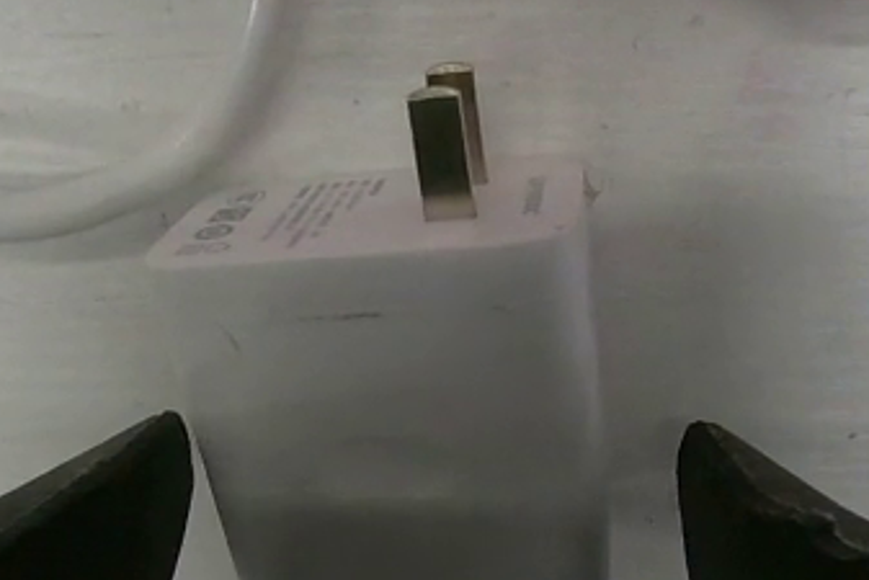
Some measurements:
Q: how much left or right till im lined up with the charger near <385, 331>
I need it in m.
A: 0.004 m left
